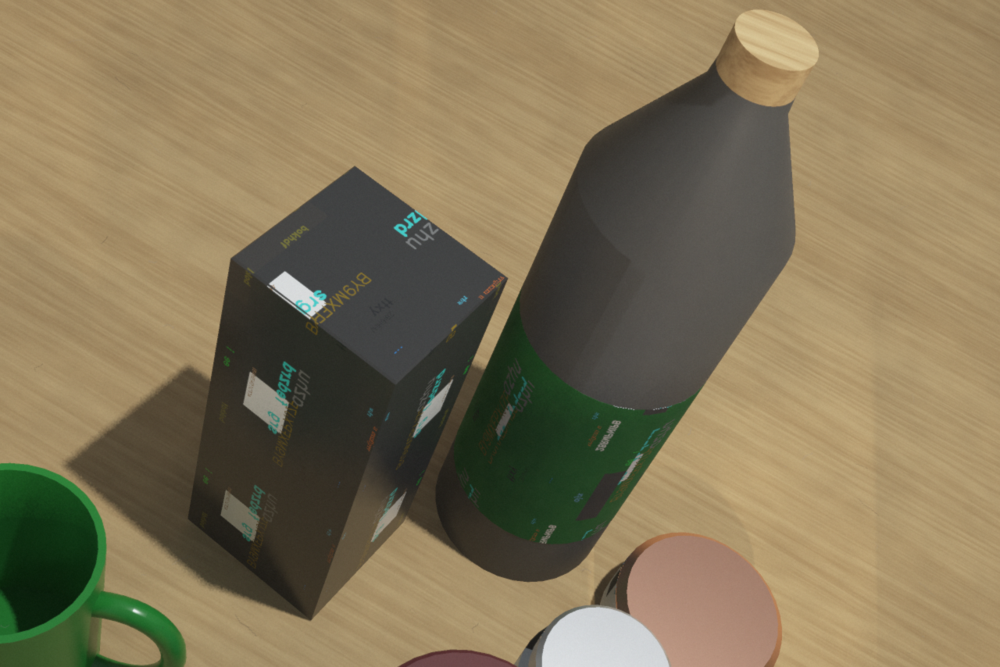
What depth would a depth sensor at the camera report for the box at [333, 383]?
Answer: ~46.7 centimetres.
What depth would a depth sensor at the camera report for the bottle at [629, 306]?
Answer: ~47.1 centimetres.
What depth would a depth sensor at the camera report for the spot at pixel [360, 502]?
Answer: ~51.9 centimetres.
What depth would a depth sensor at the camera report for the spot at pixel [344, 211]?
Answer: ~48.6 centimetres.
